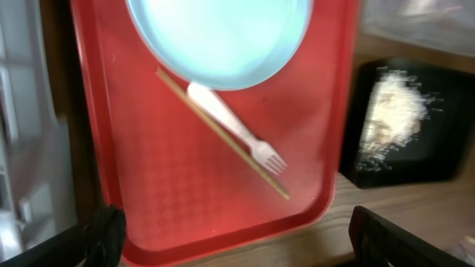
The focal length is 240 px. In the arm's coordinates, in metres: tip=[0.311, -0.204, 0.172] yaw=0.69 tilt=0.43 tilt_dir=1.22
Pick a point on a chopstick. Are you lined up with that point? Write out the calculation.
Chopstick: at (211, 123)
Spot straight below the gripper: (175, 127)
Gap right in the image ≈ 0.040 m
Gap up in the image ≈ 0.002 m
Image right, in the arm's axes = (cos(yaw), sin(yaw)) = (cos(0.69), sin(0.69)) = (0.771, 0.637)
Image up, in the arm's axes = (-sin(yaw), cos(yaw)) = (-0.637, 0.771)
Move = gap right * image right + gap up * image up = 0.040 * (0.771, 0.637) + 0.002 * (-0.637, 0.771) = (0.030, 0.027) m
Target = tip + move = (0.311, -0.204) + (0.030, 0.027) = (0.341, -0.177) m
Length of the move = sqrt(0.030^2 + 0.027^2) = 0.040 m
Lined up (within 0.02 m)? 0.040 >= 0.02, so no
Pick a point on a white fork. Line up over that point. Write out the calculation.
White fork: at (205, 97)
Spot straight below the gripper: (175, 127)
Gap right in the image ≈ 0.031 m
Gap up in the image ≈ 0.031 m
Image right, in the arm's axes = (cos(yaw), sin(yaw)) = (cos(0.69), sin(0.69)) = (0.771, 0.637)
Image up, in the arm's axes = (-sin(yaw), cos(yaw)) = (-0.637, 0.771)
Move = gap right * image right + gap up * image up = 0.031 * (0.771, 0.637) + 0.031 * (-0.637, 0.771) = (0.004, 0.044) m
Target = tip + move = (0.311, -0.204) + (0.004, 0.044) = (0.315, -0.160) m
Length of the move = sqrt(0.004^2 + 0.044^2) = 0.044 m
Lined up before moving (within 0.02 m)? 0.044 >= 0.02, so no
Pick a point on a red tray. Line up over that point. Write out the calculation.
Red tray: at (202, 206)
Spot straight below the gripper: (175, 127)
Gap right in the image ≈ 0.026 m
Gap up in the image ≈ -0.102 m
Image right, in the arm's axes = (cos(yaw), sin(yaw)) = (cos(0.69), sin(0.69)) = (0.771, 0.637)
Image up, in the arm's axes = (-sin(yaw), cos(yaw)) = (-0.637, 0.771)
Move = gap right * image right + gap up * image up = 0.026 * (0.771, 0.637) + (-0.102) * (-0.637, 0.771) = (0.085, -0.062) m
Target = tip + move = (0.311, -0.204) + (0.085, -0.062) = (0.396, -0.266) m
Length of the move = sqrt(0.085^2 + (-0.062)^2) = 0.105 m
Lined up before moving (within 0.02 m)? 0.105 >= 0.02, so no
